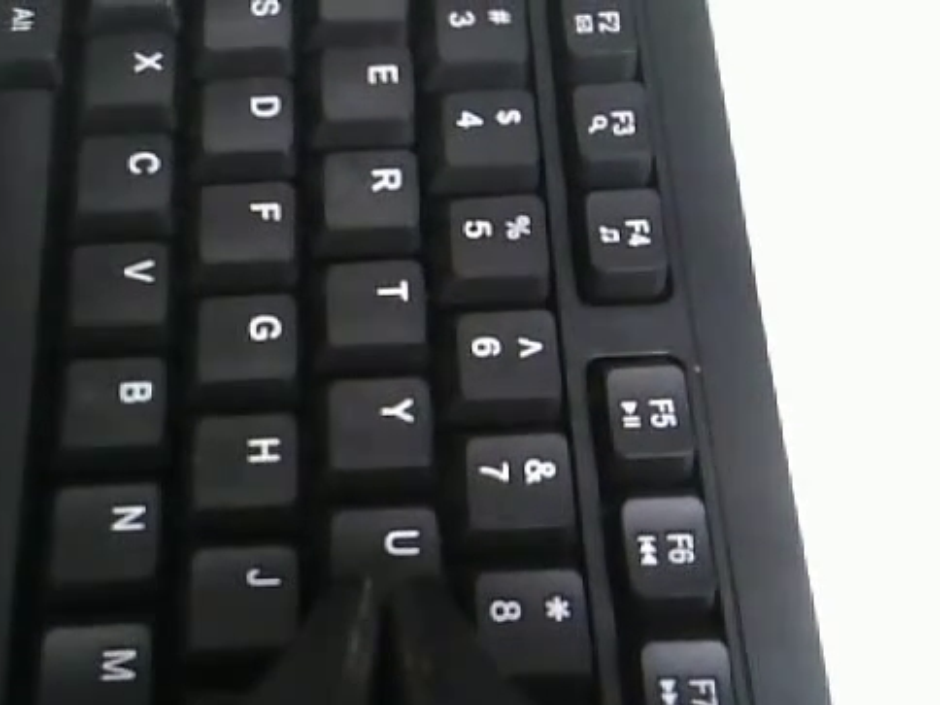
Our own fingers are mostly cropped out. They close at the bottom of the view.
the keyboard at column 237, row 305 horizontal offset from tool tip	0.021 m to the left.
axial distance tip to the keyboard	0.040 m.
Hand cam up/down from the tool axis for the keyboard	Up.
